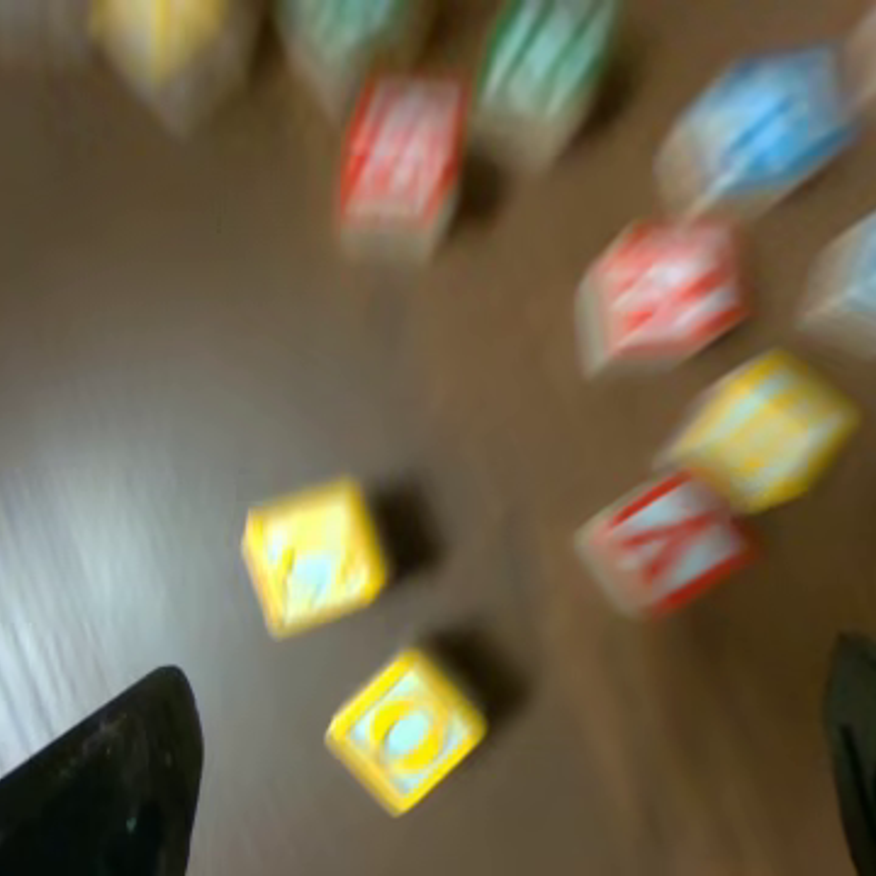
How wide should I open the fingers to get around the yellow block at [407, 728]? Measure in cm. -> Maybe 3.3 centimetres.
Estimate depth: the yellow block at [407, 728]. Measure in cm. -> Close to 20.1 centimetres.
